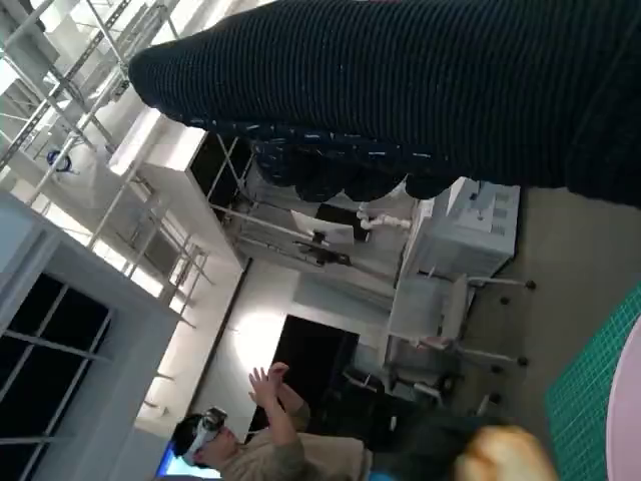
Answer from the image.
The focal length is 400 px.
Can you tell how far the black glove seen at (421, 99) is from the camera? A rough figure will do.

approximately 8 cm

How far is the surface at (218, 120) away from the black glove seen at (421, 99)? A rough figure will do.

approximately 5 cm

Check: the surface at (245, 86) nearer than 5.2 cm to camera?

no

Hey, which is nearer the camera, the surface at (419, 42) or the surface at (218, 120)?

the surface at (419, 42)

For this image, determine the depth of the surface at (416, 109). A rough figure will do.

approximately 8 cm

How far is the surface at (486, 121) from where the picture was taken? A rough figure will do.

approximately 7 cm

